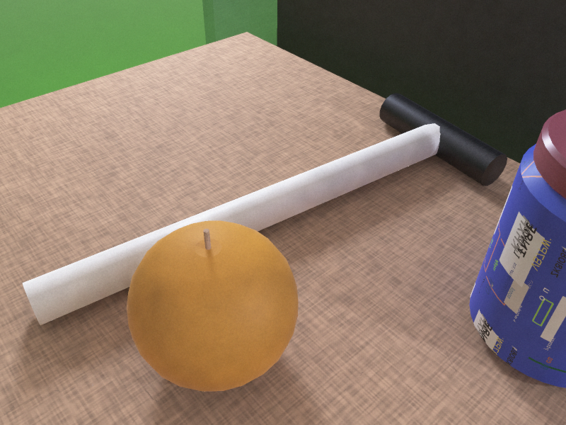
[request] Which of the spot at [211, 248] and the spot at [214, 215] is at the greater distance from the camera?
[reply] That would be the spot at [214, 215].
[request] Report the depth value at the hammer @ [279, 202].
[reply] It's 33.4 cm away.
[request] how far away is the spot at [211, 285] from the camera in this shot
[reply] About 21.4 cm from the camera.
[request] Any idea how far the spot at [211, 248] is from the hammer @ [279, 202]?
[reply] About 11.5 cm, straight-line.
